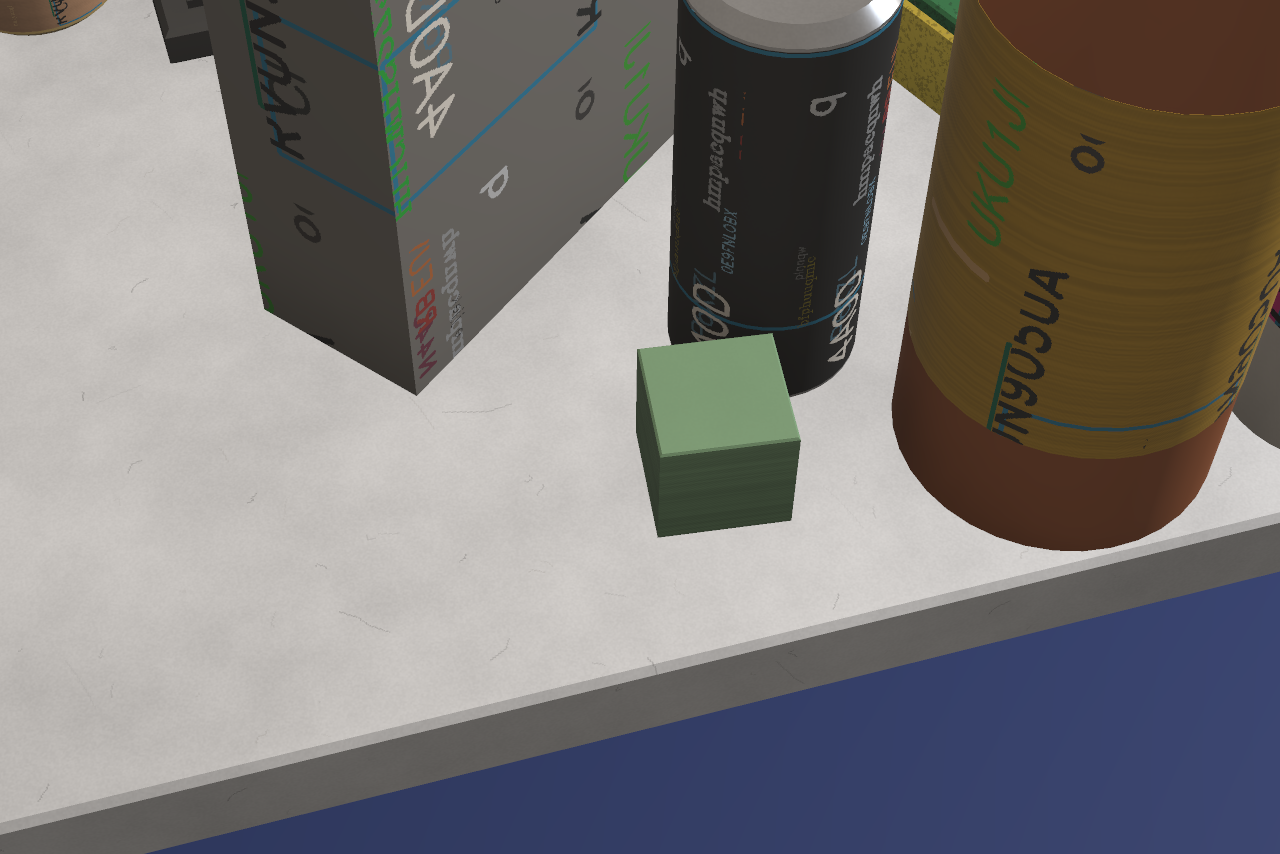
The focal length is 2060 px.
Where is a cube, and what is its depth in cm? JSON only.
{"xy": [716, 434], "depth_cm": 51.5}
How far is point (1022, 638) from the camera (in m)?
1.260
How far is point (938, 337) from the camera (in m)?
0.509
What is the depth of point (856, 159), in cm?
50.1
